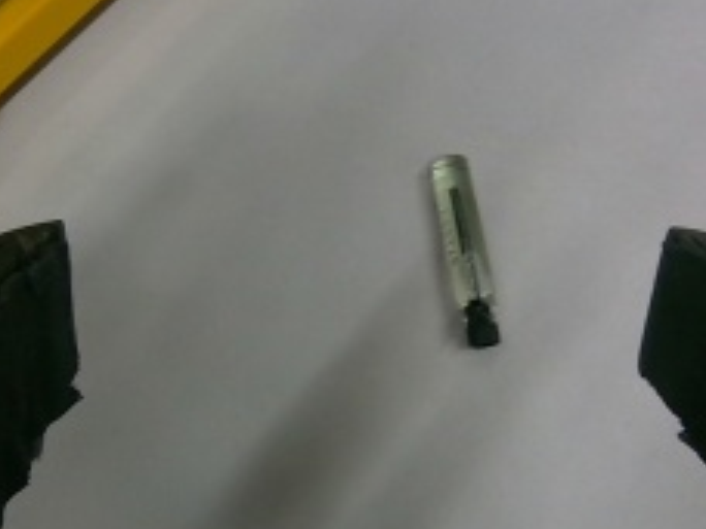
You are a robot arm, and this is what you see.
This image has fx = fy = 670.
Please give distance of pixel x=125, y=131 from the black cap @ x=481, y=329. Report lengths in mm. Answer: 115 mm.
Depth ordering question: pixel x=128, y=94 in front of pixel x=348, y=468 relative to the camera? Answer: No.
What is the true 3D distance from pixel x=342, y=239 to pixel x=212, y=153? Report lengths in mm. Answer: 46 mm.
